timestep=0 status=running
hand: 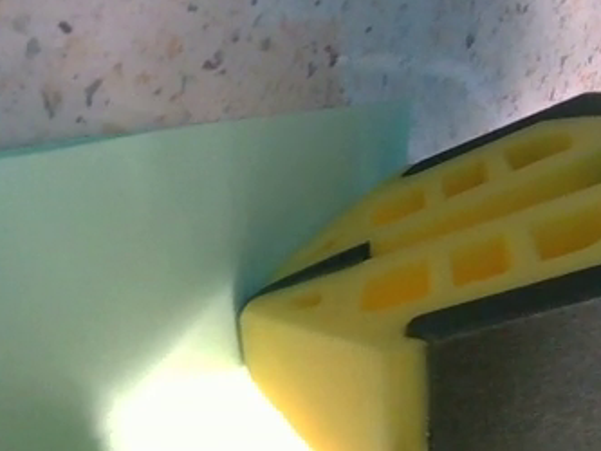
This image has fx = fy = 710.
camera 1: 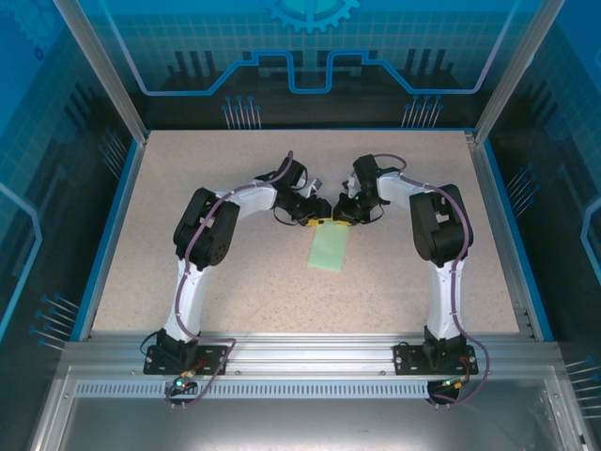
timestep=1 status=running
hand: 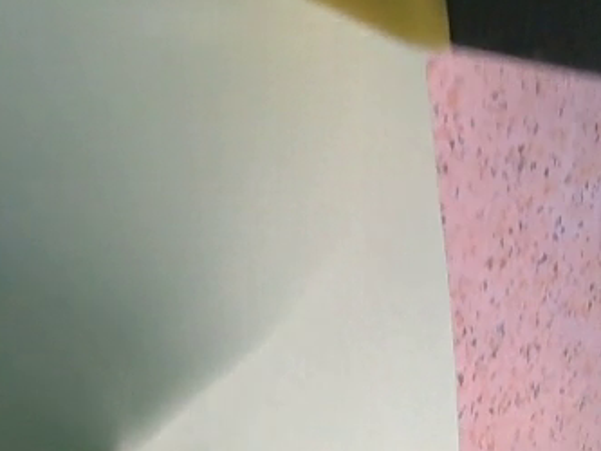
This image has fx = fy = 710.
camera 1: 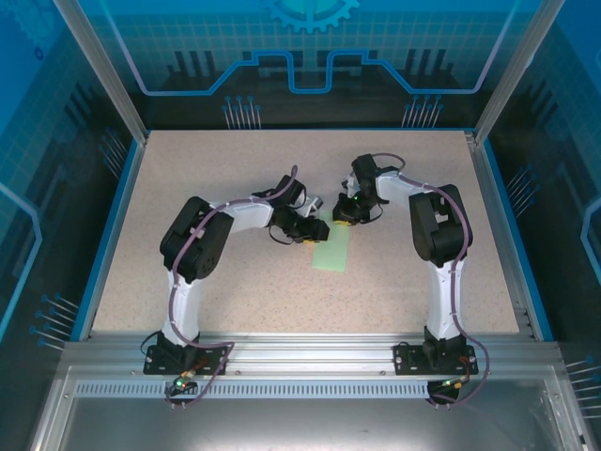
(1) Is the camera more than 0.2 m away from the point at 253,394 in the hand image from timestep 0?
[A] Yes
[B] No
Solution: [B] No
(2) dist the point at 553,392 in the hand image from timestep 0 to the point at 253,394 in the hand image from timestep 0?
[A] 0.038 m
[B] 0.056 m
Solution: [B] 0.056 m
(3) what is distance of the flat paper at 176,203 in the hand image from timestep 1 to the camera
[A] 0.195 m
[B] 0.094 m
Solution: [B] 0.094 m
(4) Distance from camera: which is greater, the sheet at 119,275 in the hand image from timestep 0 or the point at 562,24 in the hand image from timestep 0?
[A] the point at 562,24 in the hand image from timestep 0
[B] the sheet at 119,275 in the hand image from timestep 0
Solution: [A] the point at 562,24 in the hand image from timestep 0
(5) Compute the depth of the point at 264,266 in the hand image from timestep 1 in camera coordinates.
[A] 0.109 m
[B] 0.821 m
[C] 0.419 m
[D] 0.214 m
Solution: [A] 0.109 m
